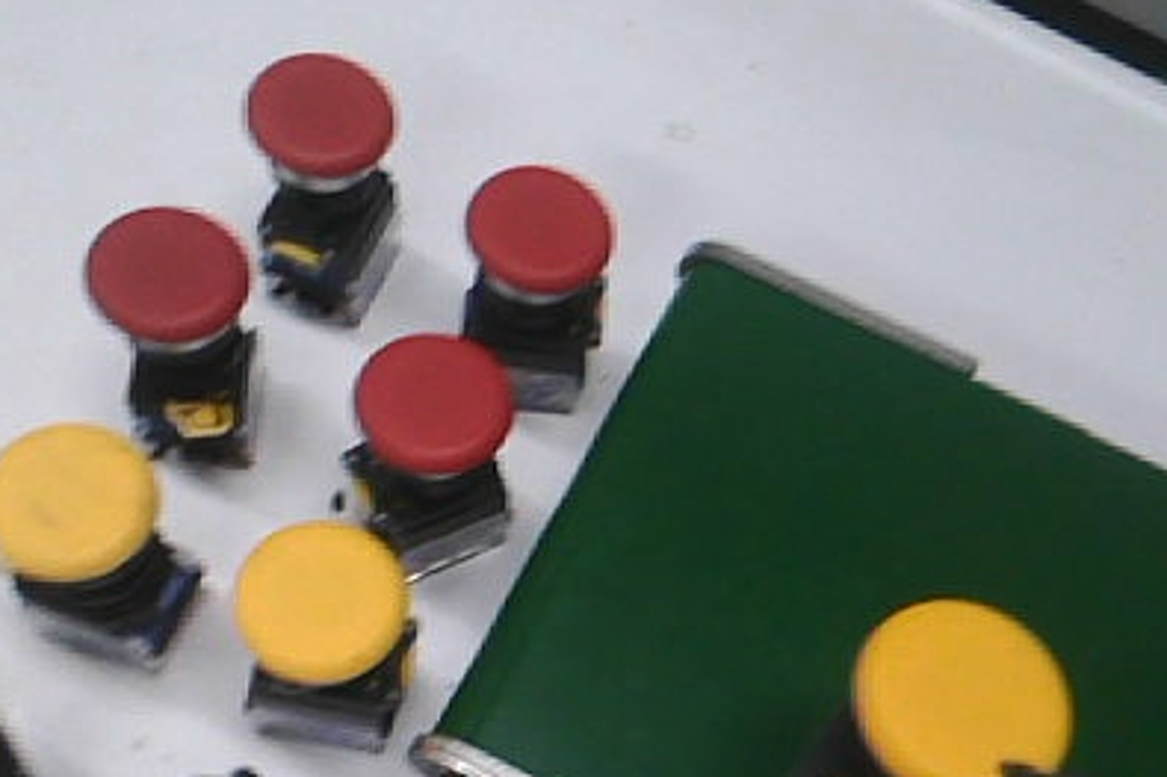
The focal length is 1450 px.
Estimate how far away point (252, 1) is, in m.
0.47
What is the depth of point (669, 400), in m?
0.36
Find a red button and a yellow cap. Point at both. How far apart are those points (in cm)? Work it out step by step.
Red button: at (432, 397), depth ≈ 34.1 cm
Yellow cap: at (958, 692), depth ≈ 26.1 cm
Difference across the image ≈ 12.2 cm
Depth difference = 34.1 - 26.1 = 8.0 cm
Straight-line distance = sqrt(difference across the image^2 + depth difference^2) = sqrt(12.2^2 + 8.0^2) = 14.6 cm
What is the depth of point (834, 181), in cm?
47.9
